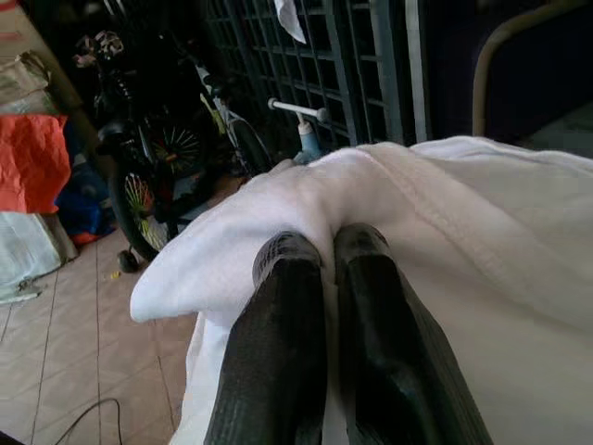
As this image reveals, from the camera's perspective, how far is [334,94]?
48.15 inches

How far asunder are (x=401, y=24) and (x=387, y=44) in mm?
63

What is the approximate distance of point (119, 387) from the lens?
3.473ft

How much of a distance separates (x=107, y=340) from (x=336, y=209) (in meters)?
1.34

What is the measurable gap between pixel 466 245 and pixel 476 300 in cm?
1.5

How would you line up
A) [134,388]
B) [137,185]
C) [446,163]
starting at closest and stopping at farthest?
[446,163]
[134,388]
[137,185]

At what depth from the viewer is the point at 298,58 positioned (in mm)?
1310

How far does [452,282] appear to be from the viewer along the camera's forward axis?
0.332ft

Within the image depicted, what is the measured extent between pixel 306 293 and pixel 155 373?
115.4cm

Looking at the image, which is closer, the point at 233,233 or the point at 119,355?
the point at 233,233

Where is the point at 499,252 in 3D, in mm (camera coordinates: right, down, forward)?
(57, 10, 104)

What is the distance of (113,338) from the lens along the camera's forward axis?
121.1cm

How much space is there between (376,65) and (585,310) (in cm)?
109.3

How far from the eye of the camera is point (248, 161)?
1444mm

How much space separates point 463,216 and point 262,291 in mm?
68

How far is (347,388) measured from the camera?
6.7 centimetres

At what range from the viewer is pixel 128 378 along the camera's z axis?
1075mm

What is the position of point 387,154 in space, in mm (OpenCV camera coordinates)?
(30, -20, 122)

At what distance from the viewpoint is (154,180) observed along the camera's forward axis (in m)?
1.43

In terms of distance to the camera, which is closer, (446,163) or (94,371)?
(446,163)

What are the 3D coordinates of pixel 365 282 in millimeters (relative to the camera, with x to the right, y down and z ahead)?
(13, 12, 70)

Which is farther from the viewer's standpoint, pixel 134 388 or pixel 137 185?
pixel 137 185

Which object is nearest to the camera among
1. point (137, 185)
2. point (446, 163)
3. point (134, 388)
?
point (446, 163)
